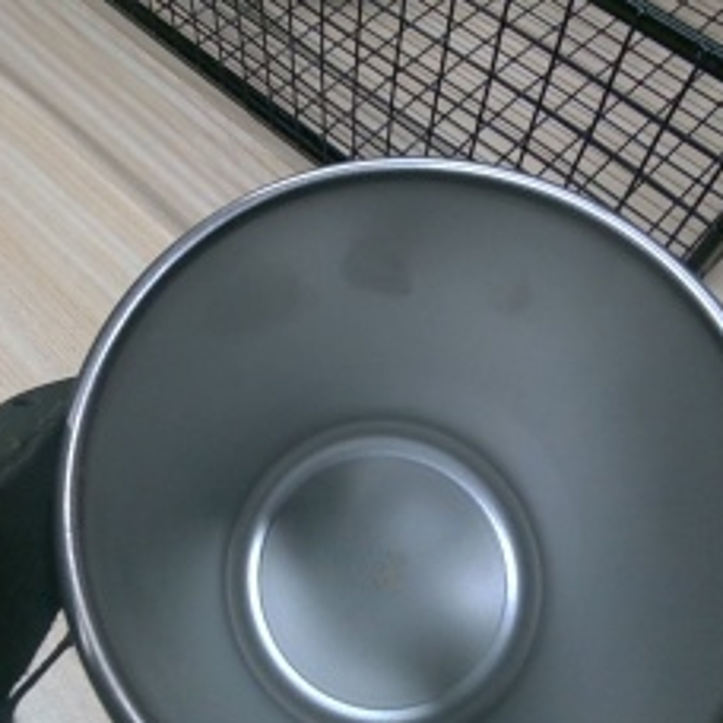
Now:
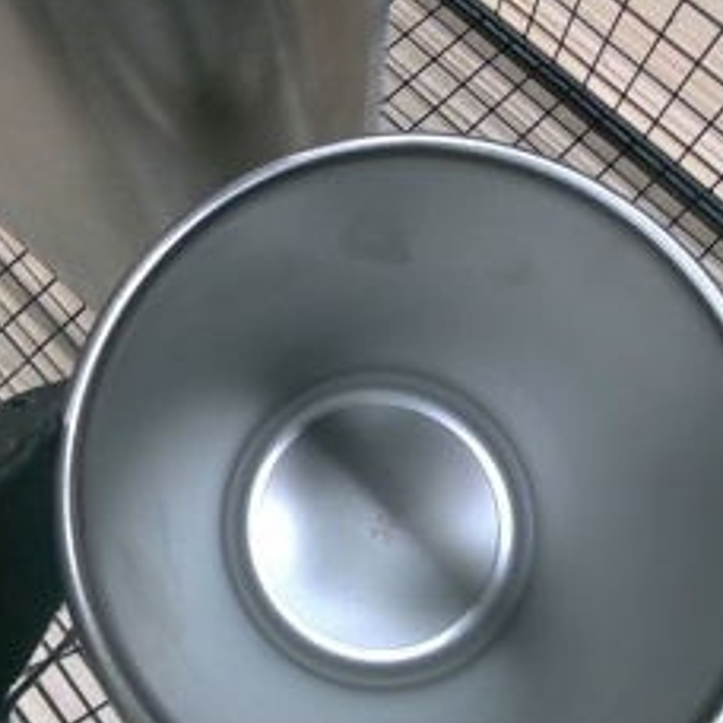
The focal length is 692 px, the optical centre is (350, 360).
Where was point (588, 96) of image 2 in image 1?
out of view
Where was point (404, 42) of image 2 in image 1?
out of view
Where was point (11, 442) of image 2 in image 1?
on the gripper
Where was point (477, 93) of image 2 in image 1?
out of view
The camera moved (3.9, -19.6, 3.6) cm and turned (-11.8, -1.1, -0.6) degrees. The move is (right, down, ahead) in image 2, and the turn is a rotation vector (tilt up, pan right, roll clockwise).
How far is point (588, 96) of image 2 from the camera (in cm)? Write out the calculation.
Same point in image 1: out of view, so can't triangulate
Depth ≈ 21.8 cm
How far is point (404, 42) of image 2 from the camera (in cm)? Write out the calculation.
Same point in image 1: out of view, so can't triangulate
Depth ≈ 22.8 cm
